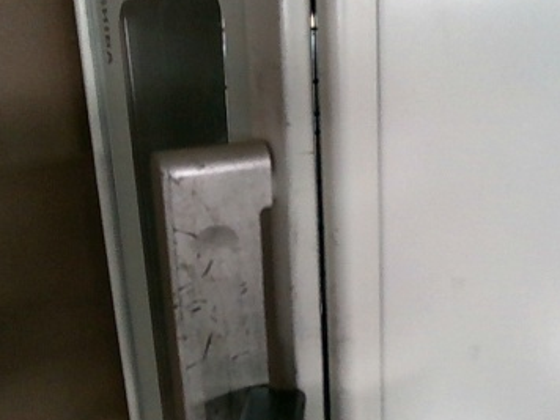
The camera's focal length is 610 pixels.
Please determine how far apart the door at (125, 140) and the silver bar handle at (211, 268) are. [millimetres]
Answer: 131
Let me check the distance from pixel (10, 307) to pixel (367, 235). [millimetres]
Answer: 223
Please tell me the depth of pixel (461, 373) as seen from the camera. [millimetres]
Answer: 177
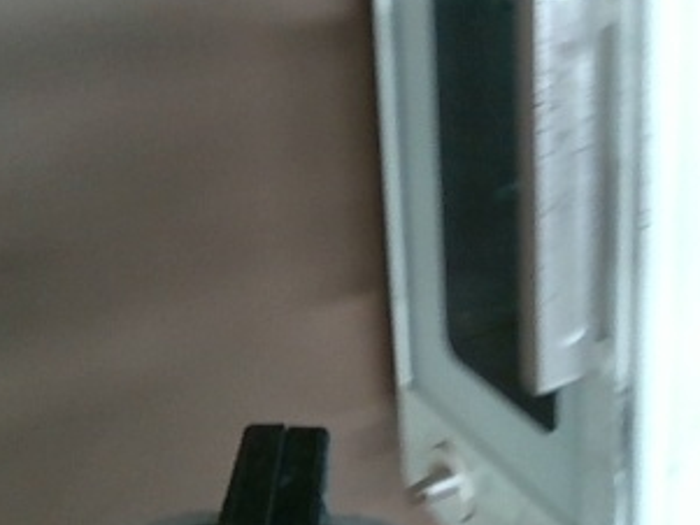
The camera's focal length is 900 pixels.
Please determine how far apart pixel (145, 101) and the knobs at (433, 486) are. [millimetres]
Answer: 223
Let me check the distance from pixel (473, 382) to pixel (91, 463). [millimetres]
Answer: 189
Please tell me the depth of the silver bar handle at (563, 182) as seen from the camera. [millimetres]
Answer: 276
